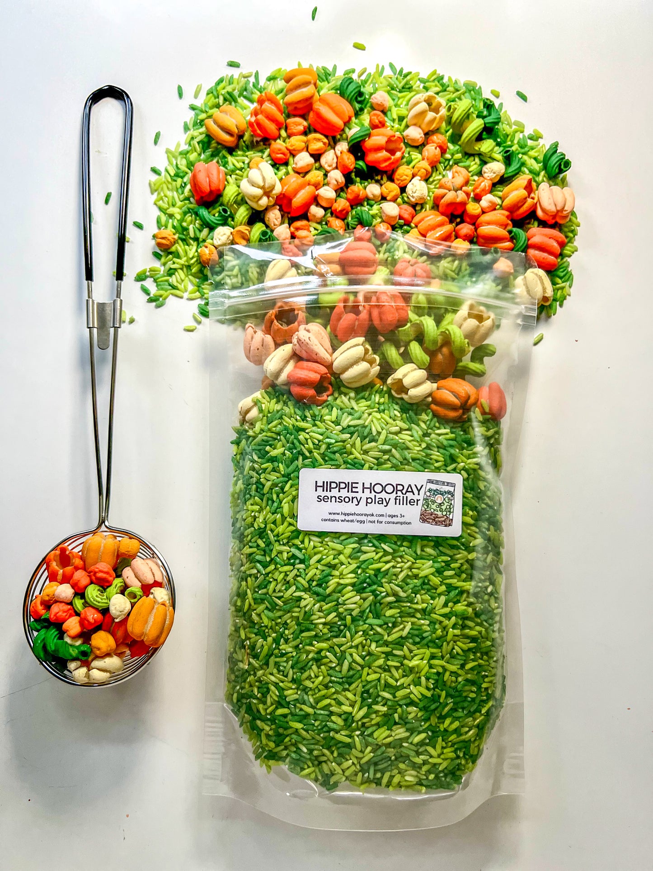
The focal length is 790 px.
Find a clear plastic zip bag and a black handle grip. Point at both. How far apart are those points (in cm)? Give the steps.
Clear plastic zip bag: pixel (365, 531), depth ≈ 29.0 cm
Black handle grip: pixel (124, 178), depth ≈ 33.9 cm
Offset in the image plane ≈ 17.7 cm
Depth offset = 33.9 − 29.0 = 4.9 cm
Straight-line distance = √(offset in the image plane² + depth offset²) = √(17.7² + 4.9²) = 18.4 cm
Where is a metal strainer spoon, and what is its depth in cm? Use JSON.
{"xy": [101, 333], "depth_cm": 34.3}
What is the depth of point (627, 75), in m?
0.36
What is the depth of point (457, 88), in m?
0.34
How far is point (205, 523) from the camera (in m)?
0.34
